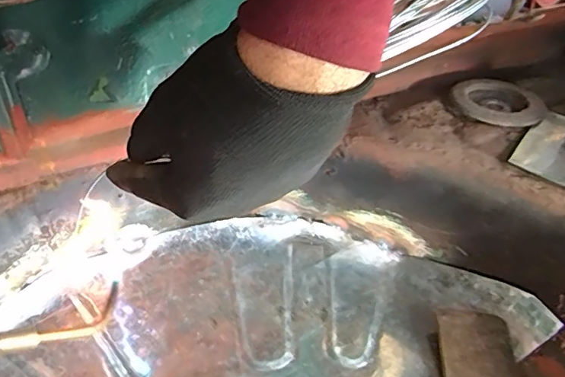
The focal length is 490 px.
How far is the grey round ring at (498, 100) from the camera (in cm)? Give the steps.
Edge pixels: (449, 91), (547, 113)
True size ≈ 9.8 cm
Apparent size = √((547 - 449)² + (113 - 91)²) = 100 px
Distance from the camera = focal length · true size / apparent size = 490 · 9.8 / 100 = 48.0 cm
